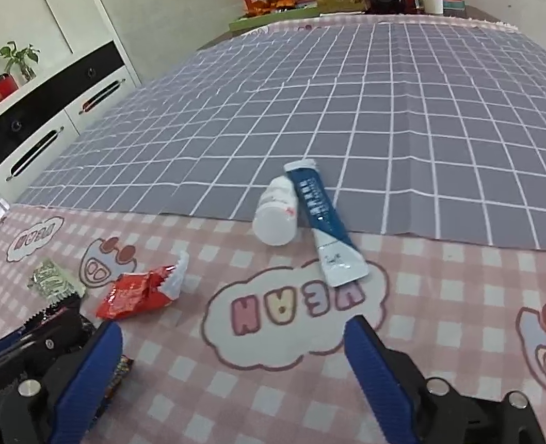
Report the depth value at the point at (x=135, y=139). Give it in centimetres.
38.1 cm
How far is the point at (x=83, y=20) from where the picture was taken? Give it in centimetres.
115.0 cm
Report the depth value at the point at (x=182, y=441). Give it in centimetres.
11.4 cm
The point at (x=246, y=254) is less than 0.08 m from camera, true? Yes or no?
no
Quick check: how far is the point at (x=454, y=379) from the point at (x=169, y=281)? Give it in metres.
0.150 m
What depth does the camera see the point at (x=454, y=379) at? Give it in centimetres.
10.9 cm
